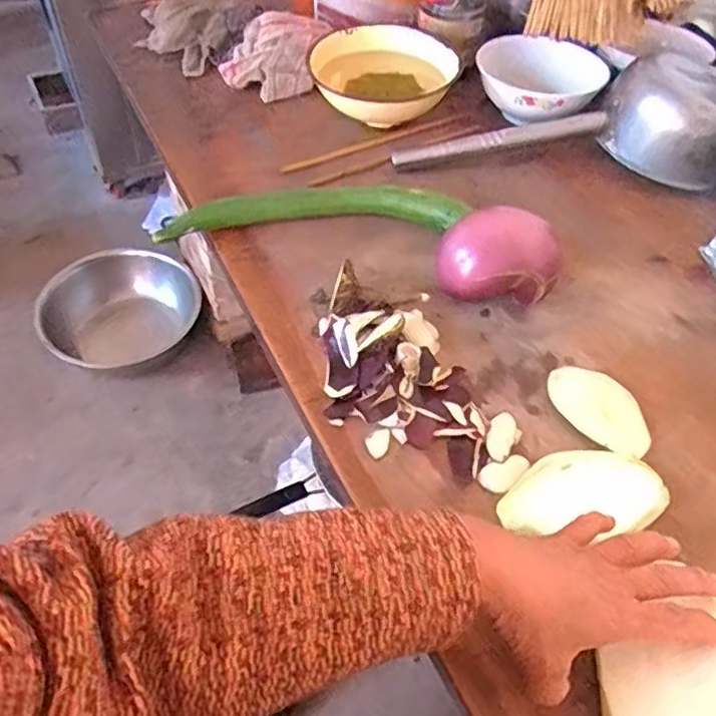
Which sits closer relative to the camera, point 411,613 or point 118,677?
point 118,677

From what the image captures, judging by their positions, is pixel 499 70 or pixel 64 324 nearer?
pixel 499 70

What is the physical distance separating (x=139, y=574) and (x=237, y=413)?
0.95 m

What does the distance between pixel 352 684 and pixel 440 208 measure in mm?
729

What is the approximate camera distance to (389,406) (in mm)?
519

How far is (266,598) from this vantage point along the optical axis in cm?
30.9

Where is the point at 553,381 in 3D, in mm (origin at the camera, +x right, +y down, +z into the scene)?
(165, 20, 541)

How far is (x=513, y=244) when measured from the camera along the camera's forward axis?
21.72 inches

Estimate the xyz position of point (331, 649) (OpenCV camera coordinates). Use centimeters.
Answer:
(-1.3, 14.6, 32.1)

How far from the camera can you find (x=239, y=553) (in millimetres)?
323

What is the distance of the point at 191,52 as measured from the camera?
0.88m

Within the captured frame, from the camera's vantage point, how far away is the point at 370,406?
52.1 centimetres

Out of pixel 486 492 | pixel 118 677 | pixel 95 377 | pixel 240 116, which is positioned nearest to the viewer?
pixel 118 677

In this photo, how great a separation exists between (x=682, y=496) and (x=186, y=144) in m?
0.64

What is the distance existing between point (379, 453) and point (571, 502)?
14.5 cm

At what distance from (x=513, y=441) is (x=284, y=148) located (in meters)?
0.44

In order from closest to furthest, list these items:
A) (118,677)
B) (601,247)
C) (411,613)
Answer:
1. (118,677)
2. (411,613)
3. (601,247)

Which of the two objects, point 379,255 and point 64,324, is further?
point 64,324

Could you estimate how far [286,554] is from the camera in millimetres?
321

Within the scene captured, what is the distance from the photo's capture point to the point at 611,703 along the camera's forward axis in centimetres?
36.2

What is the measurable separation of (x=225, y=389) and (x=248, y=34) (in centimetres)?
66.4

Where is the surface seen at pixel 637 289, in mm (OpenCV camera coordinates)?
(263, -65, 604)

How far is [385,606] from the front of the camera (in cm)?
32.0
